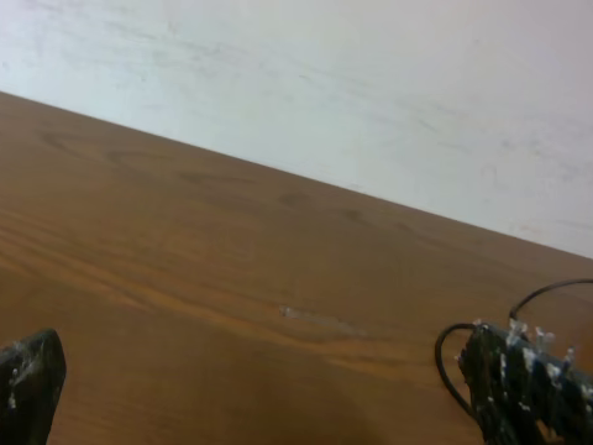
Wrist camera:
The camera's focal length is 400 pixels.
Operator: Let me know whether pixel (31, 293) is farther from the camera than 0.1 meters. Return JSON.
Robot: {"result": true}
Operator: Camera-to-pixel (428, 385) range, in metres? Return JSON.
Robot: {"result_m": 0.341}
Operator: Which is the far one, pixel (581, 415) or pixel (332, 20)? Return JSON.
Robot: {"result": "pixel (332, 20)"}
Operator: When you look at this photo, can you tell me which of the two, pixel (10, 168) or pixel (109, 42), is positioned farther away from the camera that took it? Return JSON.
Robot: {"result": "pixel (109, 42)"}
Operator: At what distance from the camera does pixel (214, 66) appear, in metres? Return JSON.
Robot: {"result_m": 0.546}
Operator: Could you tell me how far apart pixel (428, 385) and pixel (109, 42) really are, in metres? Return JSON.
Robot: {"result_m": 0.569}
